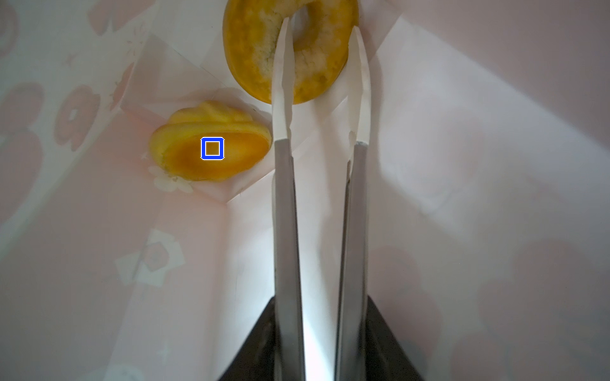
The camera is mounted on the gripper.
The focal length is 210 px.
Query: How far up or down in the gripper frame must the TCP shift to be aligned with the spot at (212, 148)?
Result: 0.032 m up.
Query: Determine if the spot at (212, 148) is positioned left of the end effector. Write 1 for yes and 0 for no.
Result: 1
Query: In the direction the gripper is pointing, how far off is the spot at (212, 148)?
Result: 0.113 m.
